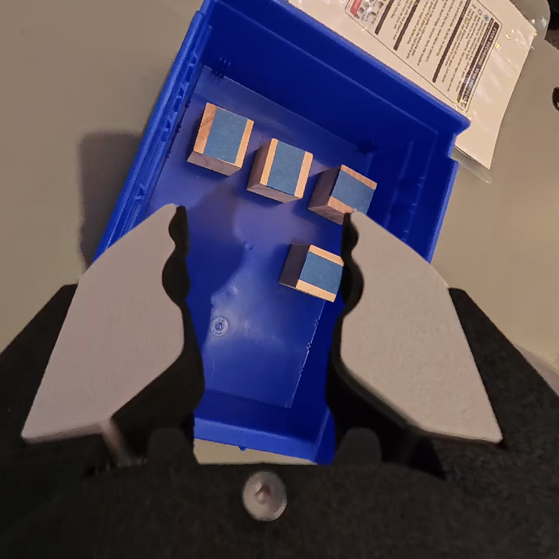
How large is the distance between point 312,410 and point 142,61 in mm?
325

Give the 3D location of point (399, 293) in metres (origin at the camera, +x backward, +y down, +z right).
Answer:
(-0.090, 0.003, 0.029)

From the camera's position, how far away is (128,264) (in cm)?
9.4

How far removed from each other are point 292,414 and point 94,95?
0.317 meters

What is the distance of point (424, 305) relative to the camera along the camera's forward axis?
8.7cm

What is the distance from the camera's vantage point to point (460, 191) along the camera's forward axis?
16.30 inches

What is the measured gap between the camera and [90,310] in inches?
3.19

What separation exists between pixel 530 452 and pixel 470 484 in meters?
0.013

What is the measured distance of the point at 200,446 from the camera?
333 millimetres

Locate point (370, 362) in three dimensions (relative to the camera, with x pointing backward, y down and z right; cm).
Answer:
(-7.4, 1.5, 1.8)

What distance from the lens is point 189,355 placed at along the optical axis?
74 mm

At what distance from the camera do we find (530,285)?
50.9cm

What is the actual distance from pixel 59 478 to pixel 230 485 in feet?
0.084

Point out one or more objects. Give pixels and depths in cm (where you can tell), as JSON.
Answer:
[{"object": "clear sleeve", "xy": [416, 11]}, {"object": "blue plastic bin", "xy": [412, 182], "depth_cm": 30.8}]

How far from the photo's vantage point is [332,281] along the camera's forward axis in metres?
0.316
